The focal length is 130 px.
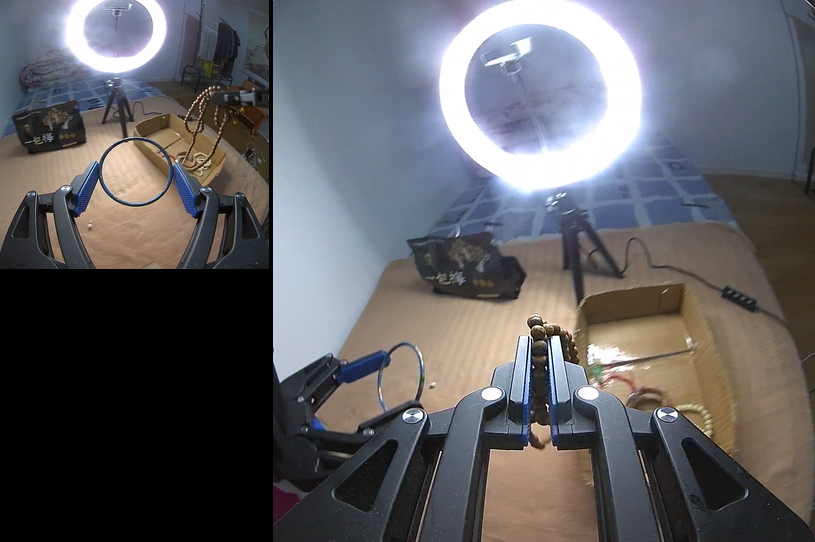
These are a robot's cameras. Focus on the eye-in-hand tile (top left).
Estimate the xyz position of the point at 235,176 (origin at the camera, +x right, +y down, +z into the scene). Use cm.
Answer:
(33.6, 14.2, 30.9)

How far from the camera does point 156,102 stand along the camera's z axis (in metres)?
0.64

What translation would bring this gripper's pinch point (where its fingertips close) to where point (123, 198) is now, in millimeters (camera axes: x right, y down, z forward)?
(-27, 118, 137)

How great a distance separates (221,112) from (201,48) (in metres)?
0.99

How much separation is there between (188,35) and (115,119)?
215.7 cm

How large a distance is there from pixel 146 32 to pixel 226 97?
0.911ft

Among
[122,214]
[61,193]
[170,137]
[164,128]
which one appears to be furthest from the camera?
[164,128]

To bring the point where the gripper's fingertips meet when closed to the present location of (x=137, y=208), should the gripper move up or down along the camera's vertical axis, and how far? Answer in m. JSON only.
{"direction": "down", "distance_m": 0.134}

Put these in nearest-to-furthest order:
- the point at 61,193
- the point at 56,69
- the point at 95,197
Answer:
the point at 61,193 < the point at 95,197 < the point at 56,69

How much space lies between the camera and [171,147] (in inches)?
15.49

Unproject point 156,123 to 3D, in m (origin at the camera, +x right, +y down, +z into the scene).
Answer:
(0.074, -0.037, 0.431)

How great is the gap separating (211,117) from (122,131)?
1.19 m

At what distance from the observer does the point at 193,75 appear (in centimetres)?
162.4

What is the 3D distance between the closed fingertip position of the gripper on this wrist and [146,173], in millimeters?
210

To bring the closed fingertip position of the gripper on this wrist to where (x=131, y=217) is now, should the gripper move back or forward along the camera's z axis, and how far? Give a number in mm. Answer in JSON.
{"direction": "forward", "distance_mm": 103}

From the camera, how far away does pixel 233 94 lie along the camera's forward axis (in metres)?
0.12

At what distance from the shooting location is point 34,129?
0.984 ft

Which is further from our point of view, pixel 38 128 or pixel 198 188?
pixel 38 128

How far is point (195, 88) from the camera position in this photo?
5.382 ft

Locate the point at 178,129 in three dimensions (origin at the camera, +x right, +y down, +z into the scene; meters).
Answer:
(0.157, -0.016, 0.435)

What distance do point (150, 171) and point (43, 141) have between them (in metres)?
0.34

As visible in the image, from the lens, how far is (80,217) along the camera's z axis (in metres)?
0.22

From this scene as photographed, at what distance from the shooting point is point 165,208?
0.831 ft

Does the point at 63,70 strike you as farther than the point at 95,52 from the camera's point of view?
Yes

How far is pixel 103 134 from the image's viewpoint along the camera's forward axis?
433 millimetres

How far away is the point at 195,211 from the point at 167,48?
2.11 meters

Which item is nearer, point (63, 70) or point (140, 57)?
point (140, 57)
